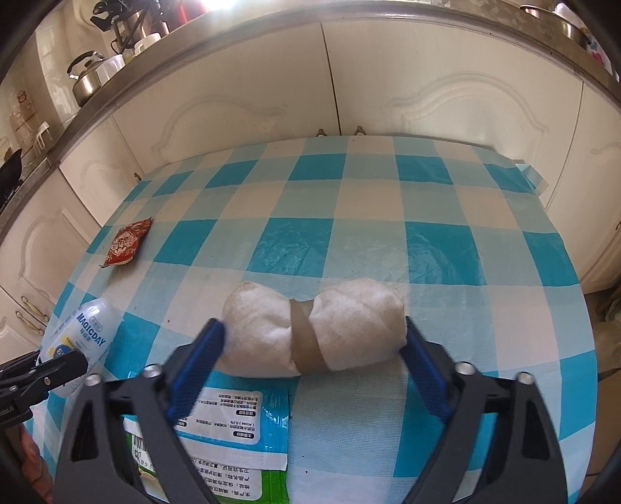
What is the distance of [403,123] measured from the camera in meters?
0.264

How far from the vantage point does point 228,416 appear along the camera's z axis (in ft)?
0.309

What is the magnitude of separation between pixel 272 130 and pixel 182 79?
168mm

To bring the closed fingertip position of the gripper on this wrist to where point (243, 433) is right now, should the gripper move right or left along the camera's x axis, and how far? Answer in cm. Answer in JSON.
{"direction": "left", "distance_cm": 3.4}

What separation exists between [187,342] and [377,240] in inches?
5.92

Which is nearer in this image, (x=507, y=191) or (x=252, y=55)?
(x=507, y=191)

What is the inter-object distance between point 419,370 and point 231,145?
0.374m

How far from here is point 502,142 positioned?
234 mm

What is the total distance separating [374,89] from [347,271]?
0.779 feet

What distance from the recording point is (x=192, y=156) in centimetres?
35.2

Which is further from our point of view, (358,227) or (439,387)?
(358,227)

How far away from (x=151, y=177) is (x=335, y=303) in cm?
42.8

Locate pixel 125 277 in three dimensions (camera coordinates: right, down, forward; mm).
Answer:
(-193, 21, 191)

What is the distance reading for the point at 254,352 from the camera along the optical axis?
0.314 ft

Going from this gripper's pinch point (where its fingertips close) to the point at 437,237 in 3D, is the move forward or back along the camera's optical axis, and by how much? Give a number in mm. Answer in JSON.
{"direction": "forward", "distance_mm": 29}

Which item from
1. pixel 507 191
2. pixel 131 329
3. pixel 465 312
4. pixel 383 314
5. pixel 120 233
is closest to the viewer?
pixel 383 314

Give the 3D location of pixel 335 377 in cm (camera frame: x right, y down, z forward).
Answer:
(1.2, 6.2, 11.2)

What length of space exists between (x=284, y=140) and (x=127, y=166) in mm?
372

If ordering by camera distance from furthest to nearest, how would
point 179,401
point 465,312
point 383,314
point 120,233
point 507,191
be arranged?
1. point 120,233
2. point 507,191
3. point 465,312
4. point 383,314
5. point 179,401

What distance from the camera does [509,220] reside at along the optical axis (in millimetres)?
155

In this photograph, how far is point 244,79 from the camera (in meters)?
0.243

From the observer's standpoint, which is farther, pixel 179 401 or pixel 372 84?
pixel 372 84

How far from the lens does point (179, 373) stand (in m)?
0.068

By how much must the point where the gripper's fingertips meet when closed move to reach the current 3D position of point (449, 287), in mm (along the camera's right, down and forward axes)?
(85, -17, 3)

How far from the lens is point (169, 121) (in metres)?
0.295

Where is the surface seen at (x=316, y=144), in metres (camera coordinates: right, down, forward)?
(0.006, -0.145, 0.282)

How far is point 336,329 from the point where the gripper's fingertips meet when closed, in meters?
0.036
